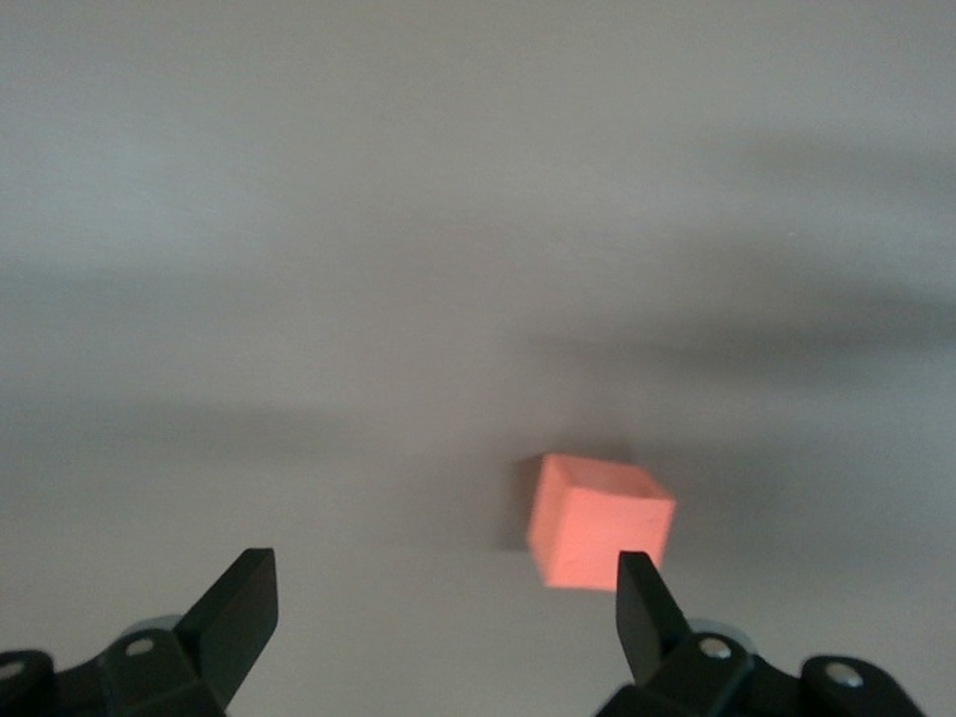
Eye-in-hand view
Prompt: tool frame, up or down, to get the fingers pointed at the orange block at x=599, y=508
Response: down

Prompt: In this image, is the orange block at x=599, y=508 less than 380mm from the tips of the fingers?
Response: yes

